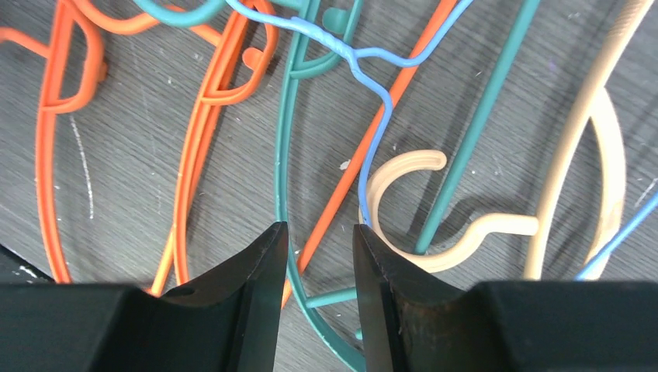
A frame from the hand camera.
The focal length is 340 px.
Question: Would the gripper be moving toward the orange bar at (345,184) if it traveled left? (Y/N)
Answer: N.

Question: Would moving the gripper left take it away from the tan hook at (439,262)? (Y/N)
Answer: Y.

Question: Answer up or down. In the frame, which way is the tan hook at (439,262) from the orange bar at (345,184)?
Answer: Down.

